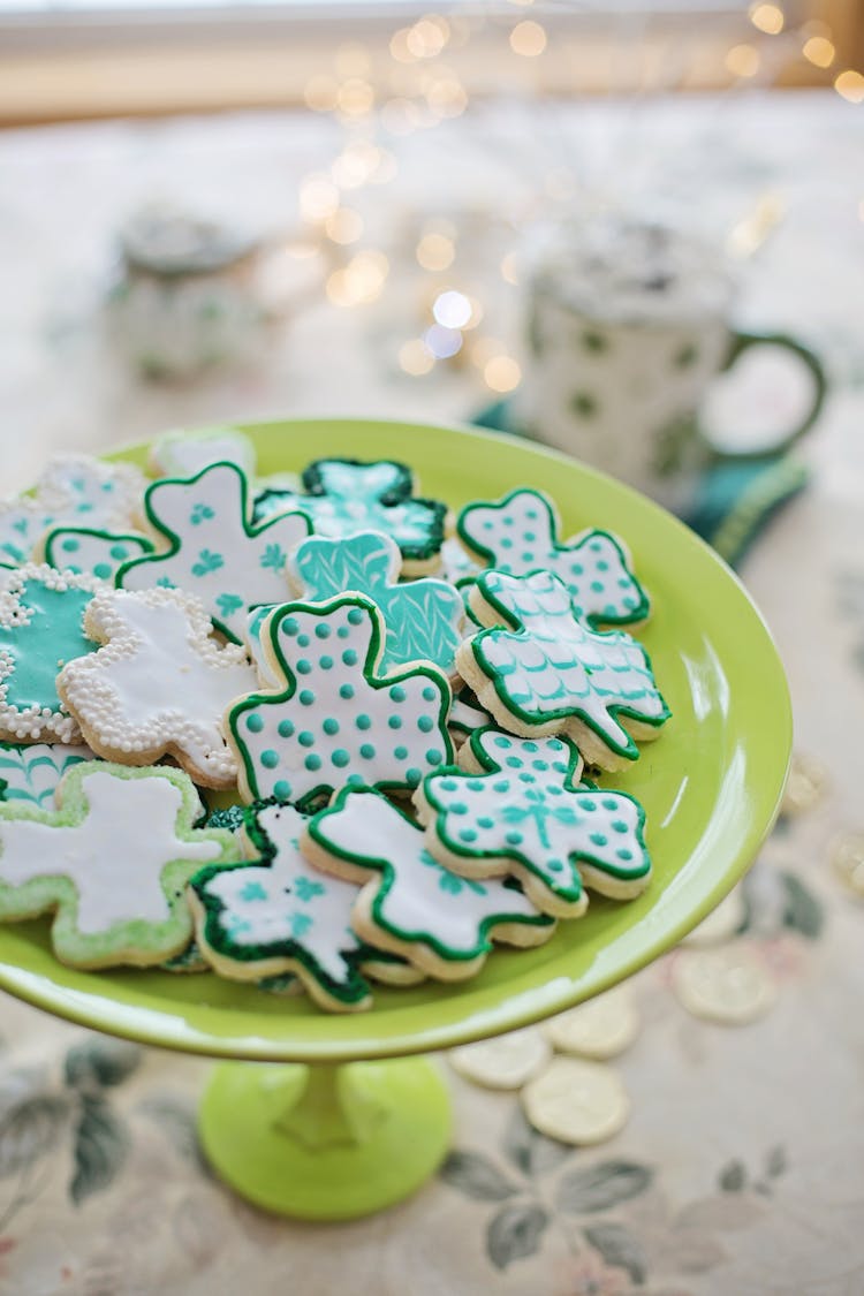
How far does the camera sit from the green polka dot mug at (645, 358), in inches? 34.2
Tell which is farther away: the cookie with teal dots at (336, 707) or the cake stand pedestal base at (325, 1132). cake stand pedestal base
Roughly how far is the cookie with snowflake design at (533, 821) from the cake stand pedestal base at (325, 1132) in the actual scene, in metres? 0.235
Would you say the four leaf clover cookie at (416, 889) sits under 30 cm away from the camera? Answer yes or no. no
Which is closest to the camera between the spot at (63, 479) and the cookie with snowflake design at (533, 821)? cookie with snowflake design at (533, 821)
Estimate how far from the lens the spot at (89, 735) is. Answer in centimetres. 59.2
